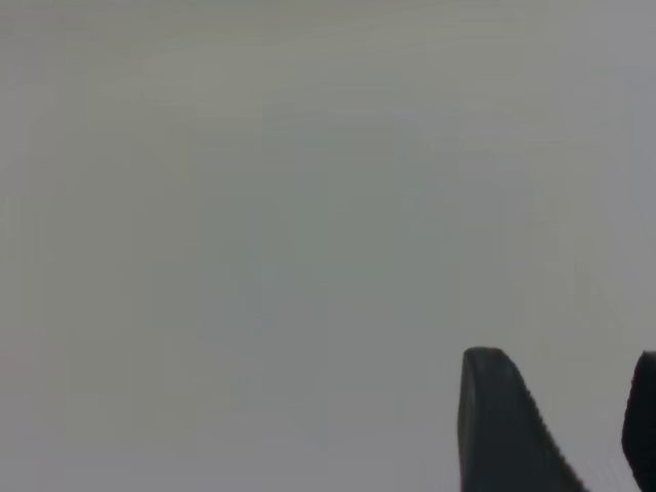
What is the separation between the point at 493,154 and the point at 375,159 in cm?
8.1

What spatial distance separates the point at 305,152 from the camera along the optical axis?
1.458ft

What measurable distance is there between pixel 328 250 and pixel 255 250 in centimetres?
5.0

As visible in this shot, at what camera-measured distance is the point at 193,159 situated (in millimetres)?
448

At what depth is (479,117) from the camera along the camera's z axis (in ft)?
1.451

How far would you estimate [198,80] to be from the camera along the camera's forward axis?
461 mm

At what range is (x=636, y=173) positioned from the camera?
0.430 m

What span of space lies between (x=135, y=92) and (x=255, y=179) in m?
0.112

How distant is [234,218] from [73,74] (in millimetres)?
165

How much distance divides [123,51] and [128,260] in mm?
159

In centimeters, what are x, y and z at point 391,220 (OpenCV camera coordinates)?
(3.8, -2.2, 42.9)

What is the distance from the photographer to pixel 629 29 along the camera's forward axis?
453 mm

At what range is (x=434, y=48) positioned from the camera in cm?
45.6

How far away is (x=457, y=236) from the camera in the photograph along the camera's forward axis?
0.424 m

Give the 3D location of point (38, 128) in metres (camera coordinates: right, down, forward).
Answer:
(-0.214, -0.090, 0.457)

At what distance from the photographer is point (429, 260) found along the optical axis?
0.422 metres

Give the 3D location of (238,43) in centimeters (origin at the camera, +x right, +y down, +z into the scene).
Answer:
(-7.1, -15.5, 46.5)

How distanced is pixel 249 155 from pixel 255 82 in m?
0.056
